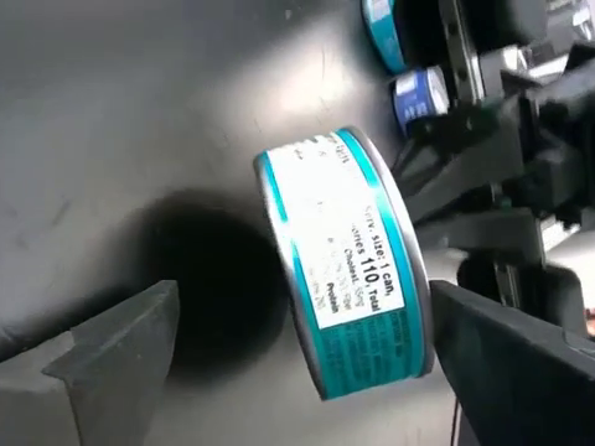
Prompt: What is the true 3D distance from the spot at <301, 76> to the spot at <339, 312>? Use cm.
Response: 17.2

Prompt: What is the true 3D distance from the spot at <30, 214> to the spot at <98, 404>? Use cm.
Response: 6.1

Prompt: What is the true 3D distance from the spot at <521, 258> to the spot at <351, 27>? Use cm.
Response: 21.8

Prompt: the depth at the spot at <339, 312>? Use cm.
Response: 10.0

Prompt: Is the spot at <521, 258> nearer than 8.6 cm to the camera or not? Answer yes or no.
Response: no

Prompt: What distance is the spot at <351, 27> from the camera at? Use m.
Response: 0.315

